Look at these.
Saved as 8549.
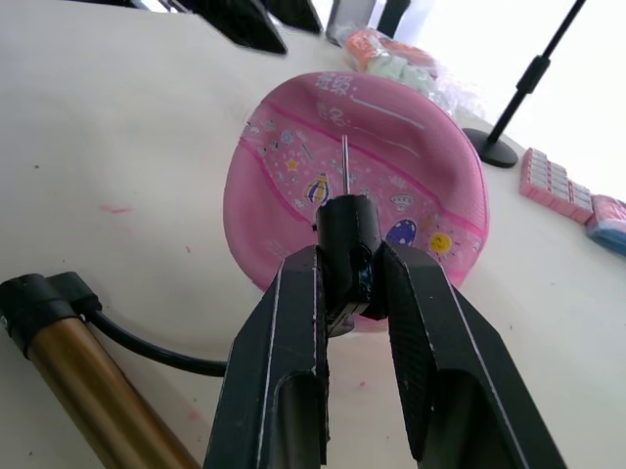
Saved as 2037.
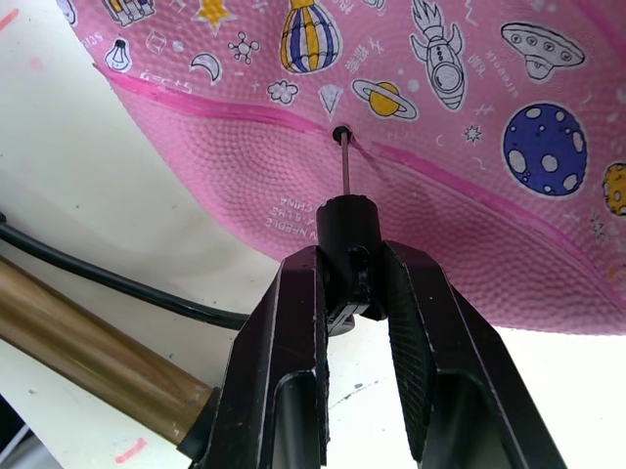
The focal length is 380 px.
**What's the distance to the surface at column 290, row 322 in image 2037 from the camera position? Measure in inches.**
2.7

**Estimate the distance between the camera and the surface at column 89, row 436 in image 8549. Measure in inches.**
6.5

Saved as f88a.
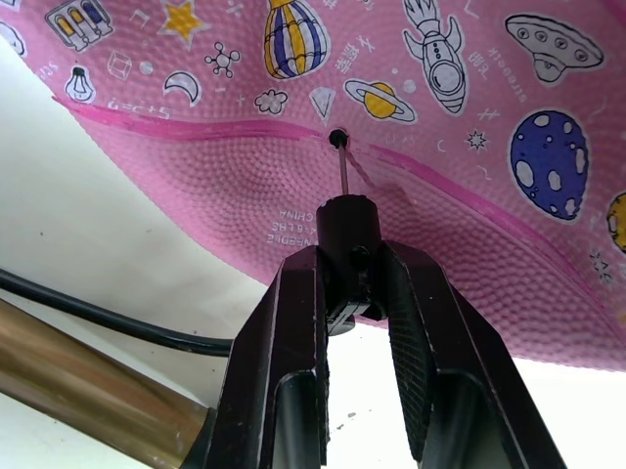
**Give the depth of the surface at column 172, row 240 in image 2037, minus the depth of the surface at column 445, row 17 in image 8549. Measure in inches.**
-25.9

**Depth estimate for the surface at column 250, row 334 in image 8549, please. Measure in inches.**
2.7

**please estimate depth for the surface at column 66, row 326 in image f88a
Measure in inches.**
7.1

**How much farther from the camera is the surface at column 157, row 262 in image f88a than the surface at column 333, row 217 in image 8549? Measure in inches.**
2.8

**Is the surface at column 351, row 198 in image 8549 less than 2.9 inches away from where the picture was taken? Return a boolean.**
False

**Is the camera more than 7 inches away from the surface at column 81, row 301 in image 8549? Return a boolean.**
True

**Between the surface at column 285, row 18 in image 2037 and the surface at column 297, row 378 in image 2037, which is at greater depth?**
surface at column 285, row 18 in image 2037

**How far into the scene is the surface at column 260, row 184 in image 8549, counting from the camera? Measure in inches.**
10.4

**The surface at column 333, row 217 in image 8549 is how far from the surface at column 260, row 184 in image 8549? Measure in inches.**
6.6

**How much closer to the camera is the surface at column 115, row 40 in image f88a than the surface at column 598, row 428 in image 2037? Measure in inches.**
4.1

